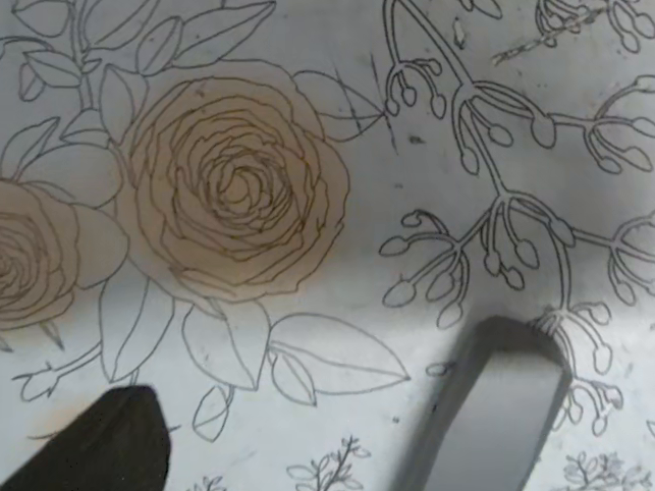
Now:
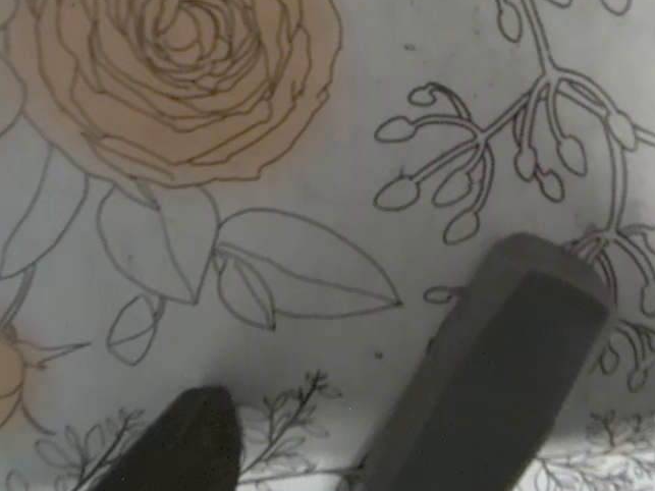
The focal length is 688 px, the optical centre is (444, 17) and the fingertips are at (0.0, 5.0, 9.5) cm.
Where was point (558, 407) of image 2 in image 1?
[539, 452]
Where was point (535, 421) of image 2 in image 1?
[522, 462]
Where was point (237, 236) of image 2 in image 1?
[284, 335]
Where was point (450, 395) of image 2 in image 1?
[451, 447]
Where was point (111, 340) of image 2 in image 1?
[195, 423]
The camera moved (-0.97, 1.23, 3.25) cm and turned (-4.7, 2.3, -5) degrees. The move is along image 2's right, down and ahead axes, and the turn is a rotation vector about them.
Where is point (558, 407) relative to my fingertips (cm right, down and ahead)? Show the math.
Match in image 1: (539, 452)
Lens distortion: small
Without the rotation = (539, 452) rotated by (4.7, -2.3, 5) degrees = (473, 380)
Parallax in x = 473 - 558 = -85 px
Pixels from centre = 473 - 444 = 29 px
Depth = (focal length * move right - pixels from centre * move ahead) / parallax = (688 * (-0.97) - 29 * 3.25) / (-85) = (-667.36 - 94.25) / (-85) = -761.61 / (-85) = 9.0 cm
Right of the camera ≈ 1.5 cm
Down from the camera ≈ 4.8 cm
Offset = (right, down, depth) - fingertips = (1.5, 4.8, 9.0) - (0.0, 5.0, 9.5) = (1.5, -0.2, -0.5) cm
Between the fingers? yes
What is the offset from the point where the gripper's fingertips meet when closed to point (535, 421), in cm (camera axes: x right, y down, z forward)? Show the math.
Match in image 1: (522, 462)
Lens distortion: small
Without the rotation = (522, 462) rotated by (4.7, -2.3, 5) degrees = (456, 388)
Parallax in x = 456 - 535 = -79 px
Pixels from centre = 456 - 444 = 12 px
Depth = (focal length * move right - pixels from centre * move ahead) / parallax = (688 * (-0.97) - 12 * 3.25) / (-79) = (-667.36 - 39) / (-79) = -706.36 / (-79) = 8.9 cm
Right of the camera ≈ 1.2 cm
Down from the camera ≈ 4.9 cm
Offset = (right, down, depth) - fingertips = (1.2, 4.9, 8.9) - (0.0, 5.0, 9.5) = (1.2, -0.1, -0.6) cm
Between the fingers? yes
